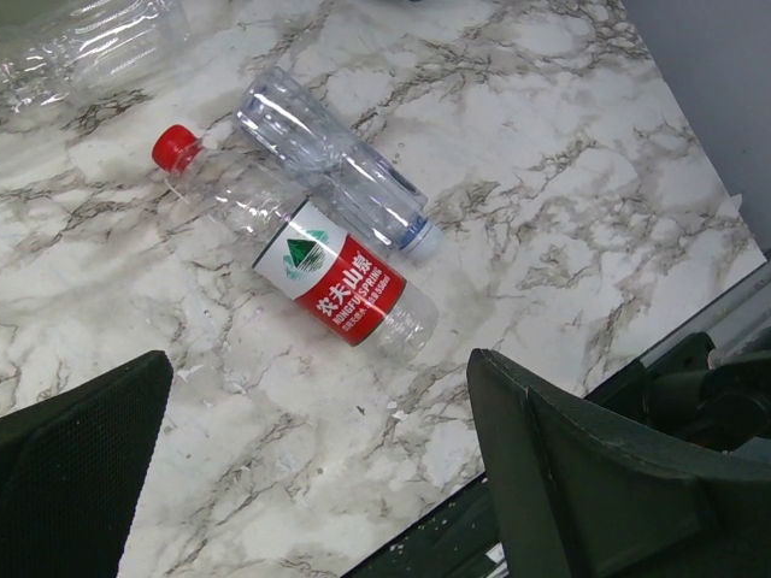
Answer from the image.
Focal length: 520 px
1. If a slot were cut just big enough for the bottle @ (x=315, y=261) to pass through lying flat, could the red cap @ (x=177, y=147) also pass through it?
yes
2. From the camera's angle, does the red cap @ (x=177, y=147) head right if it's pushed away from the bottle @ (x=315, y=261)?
no
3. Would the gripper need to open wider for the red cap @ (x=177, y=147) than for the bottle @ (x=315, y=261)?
no
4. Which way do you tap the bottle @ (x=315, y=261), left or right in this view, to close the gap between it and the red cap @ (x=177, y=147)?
left
